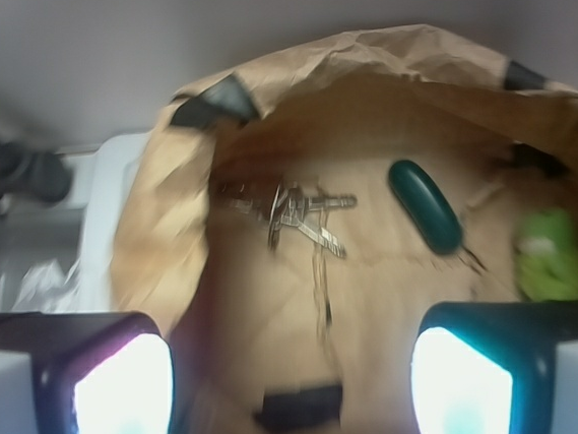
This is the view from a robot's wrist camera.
What is the depth value of the keys at (x=286, y=210)?
Around 24.0 cm.
What is the depth value of the spot at (x=318, y=135)?
Around 23.9 cm.
What is the depth value of the spot at (x=166, y=173)?
Around 12.5 cm.
What is the depth value of the spot at (x=201, y=146)?
Around 12.8 cm.
What is the depth value of the spot at (x=110, y=46)?
Around 18.7 cm.
What is the depth value of the spot at (x=51, y=81)?
Around 20.9 cm.
Measure the straight-line distance from the spot at (x=51, y=81) to the keys at (x=286, y=210).
Around 18.2 cm.
